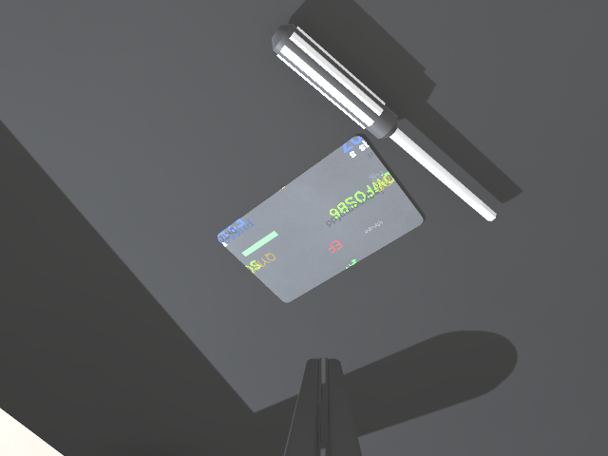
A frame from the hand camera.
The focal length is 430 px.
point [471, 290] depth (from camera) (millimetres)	218
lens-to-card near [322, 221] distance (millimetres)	201
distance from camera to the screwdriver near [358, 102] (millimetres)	160
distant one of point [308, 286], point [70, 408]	point [70, 408]
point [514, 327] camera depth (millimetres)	230
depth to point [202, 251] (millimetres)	215
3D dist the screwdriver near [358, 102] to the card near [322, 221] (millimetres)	62
